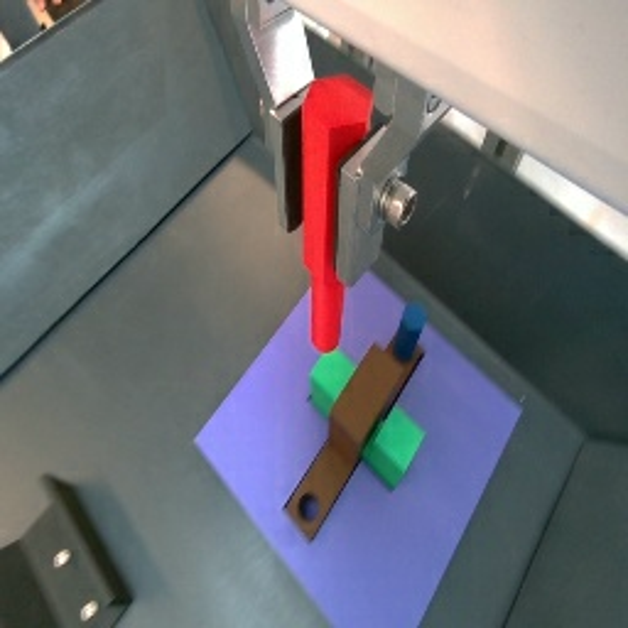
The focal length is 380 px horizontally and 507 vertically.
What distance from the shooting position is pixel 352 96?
117mm

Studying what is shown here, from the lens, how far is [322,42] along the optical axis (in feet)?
1.45

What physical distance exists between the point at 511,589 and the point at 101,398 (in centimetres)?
46.6

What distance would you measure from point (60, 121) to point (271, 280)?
11.83 inches

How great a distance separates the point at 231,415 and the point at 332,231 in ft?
0.91

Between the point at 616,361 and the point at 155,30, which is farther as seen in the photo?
the point at 155,30

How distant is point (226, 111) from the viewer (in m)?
0.57

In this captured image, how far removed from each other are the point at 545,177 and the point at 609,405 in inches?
7.44

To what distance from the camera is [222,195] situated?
55.5 centimetres

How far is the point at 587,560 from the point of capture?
34.3 centimetres

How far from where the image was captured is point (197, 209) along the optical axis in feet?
1.79

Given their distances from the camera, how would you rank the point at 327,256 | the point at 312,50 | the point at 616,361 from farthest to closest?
the point at 312,50 > the point at 616,361 > the point at 327,256

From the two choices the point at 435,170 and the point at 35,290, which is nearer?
the point at 435,170

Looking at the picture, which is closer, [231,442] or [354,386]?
[354,386]

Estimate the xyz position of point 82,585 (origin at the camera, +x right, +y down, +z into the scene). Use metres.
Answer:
(-0.221, 0.201, 0.373)

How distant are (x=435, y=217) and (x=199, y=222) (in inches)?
12.39

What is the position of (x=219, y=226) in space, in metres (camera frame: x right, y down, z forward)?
(-0.122, -0.091, 0.534)

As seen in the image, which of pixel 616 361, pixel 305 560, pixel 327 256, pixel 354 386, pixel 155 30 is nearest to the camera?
pixel 327 256

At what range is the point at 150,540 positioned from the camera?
392mm

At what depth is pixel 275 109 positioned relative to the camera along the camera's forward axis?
0.418ft

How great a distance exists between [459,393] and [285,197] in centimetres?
30.4

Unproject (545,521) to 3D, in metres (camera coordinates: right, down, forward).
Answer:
(0.246, 0.161, 0.390)

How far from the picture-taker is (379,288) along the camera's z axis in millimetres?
432
